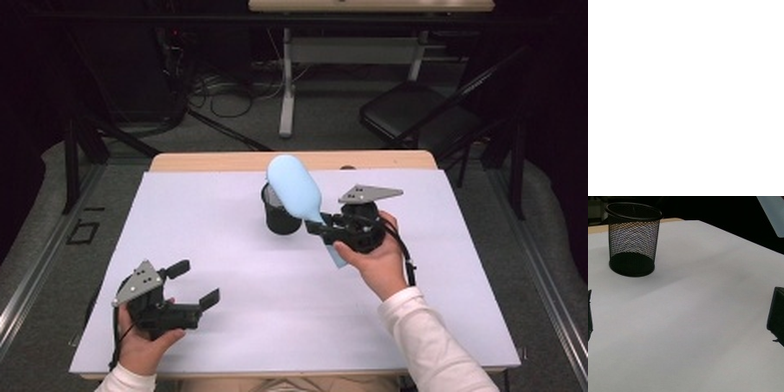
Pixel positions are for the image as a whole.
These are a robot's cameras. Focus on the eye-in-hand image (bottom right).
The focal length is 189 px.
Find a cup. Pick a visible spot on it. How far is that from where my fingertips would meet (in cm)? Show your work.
Where the fingertips would meet: pixel (684, 297), depth ≈ 11.2 cm
Cup: pixel (633, 238), depth ≈ 27.8 cm
Forward = object depth − fingertip depth = 27.8 − 11.2 = 16.6 cm
Right of the fingertips ≈ -6.0 cm
Down from the fingertips ≈ -8.5 cm
Straight-line distance = √(forward² + right² + down²) = √(16.6² + (-6.0)² + (-8.5)²) = 19.6 cm
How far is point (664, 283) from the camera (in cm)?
32.1
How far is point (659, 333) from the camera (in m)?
0.230
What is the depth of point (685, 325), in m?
0.248
